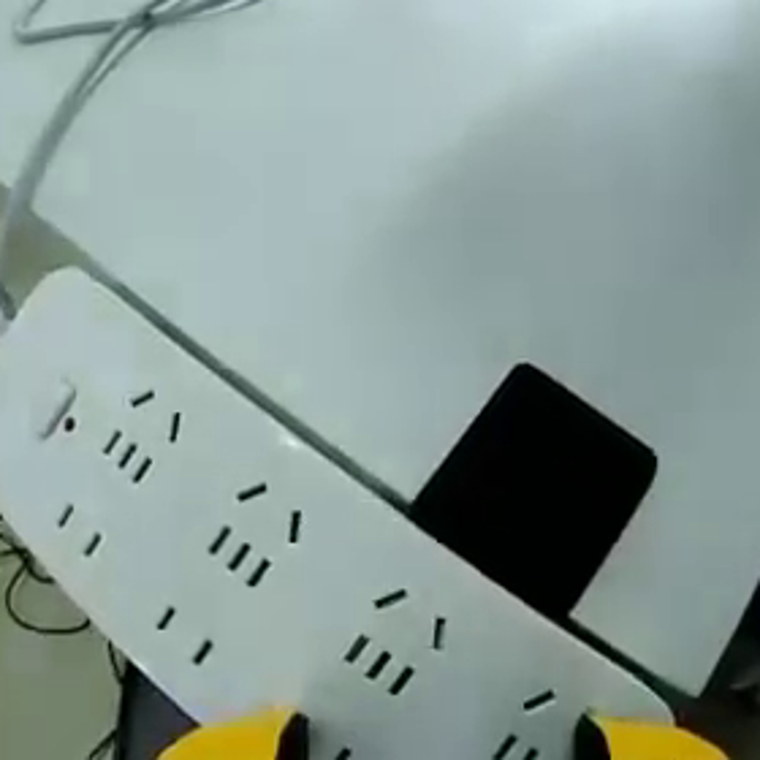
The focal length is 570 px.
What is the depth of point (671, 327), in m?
0.166
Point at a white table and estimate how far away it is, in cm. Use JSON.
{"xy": [506, 104], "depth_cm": 19.1}
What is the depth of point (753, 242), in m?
0.179
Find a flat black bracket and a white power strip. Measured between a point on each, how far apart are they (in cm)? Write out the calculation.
Flat black bracket: pixel (536, 484), depth: about 14.8 cm
White power strip: pixel (259, 549), depth: about 12.9 cm
Difference in the image plane: about 7.0 cm
Depth difference = 14.8 - 12.9 = 1.9 cm
Straight-line distance = sqrt(difference in the image plane^2 + depth difference^2) = sqrt(7.0^2 + 1.9^2) = 7.3 cm
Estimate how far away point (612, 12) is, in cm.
22.2
